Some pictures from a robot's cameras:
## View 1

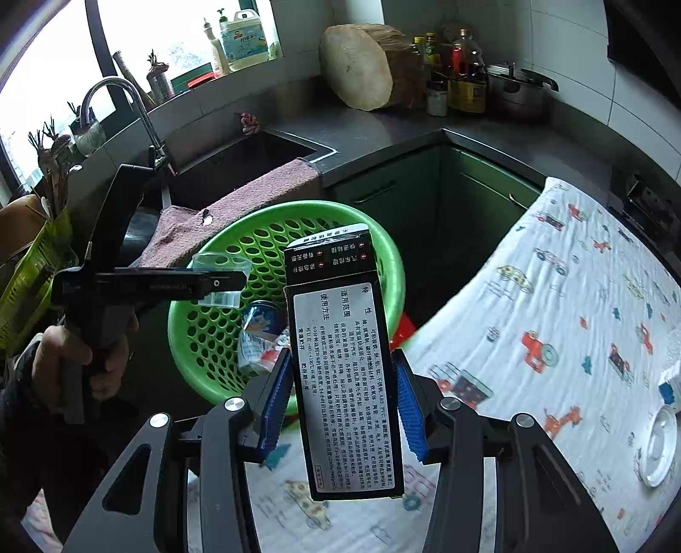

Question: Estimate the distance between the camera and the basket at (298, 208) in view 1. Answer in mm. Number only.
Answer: 339

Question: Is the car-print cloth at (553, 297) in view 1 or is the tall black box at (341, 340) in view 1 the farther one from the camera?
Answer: car-print cloth

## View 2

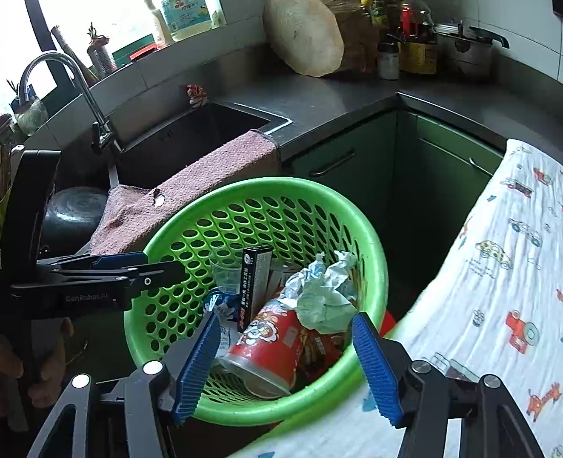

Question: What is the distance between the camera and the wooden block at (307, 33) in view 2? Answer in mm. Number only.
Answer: 573

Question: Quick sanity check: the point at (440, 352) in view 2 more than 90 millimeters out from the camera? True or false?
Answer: true

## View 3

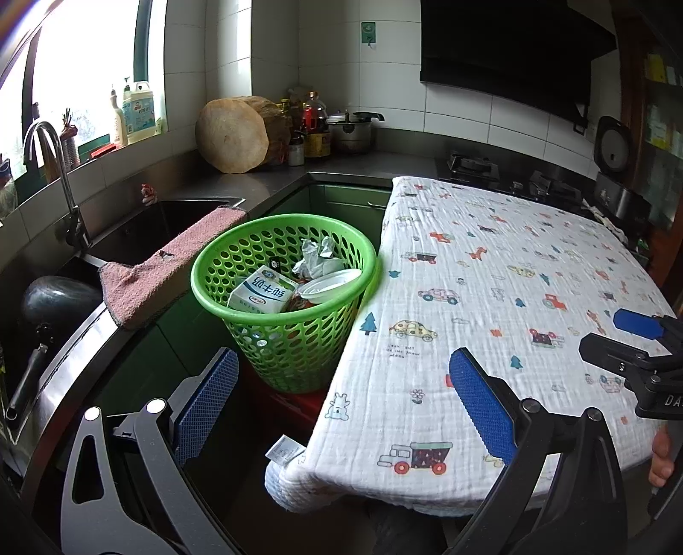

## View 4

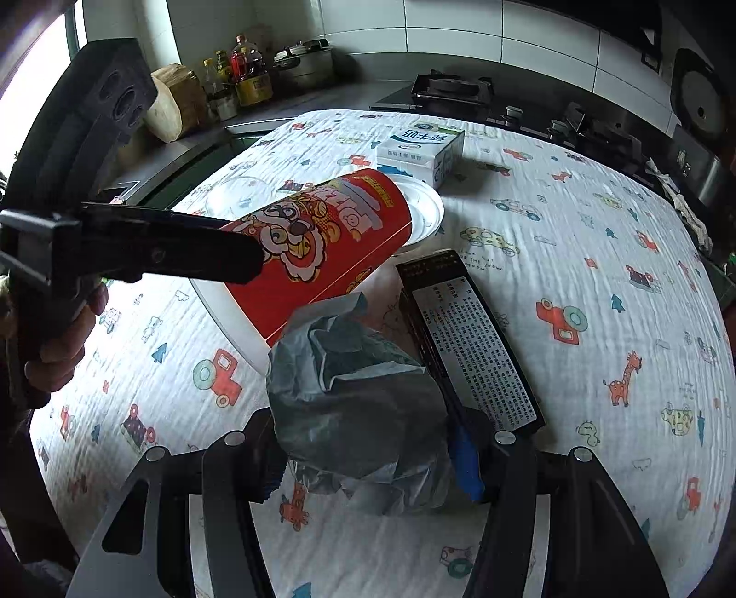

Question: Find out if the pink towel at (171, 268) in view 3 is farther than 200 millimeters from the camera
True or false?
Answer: true

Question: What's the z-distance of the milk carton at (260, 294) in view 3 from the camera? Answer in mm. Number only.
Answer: 324

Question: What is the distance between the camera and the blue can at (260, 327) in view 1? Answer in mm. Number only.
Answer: 356

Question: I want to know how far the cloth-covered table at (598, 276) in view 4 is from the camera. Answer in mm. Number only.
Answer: 183

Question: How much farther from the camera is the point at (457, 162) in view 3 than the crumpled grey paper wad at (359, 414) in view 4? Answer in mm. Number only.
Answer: 807

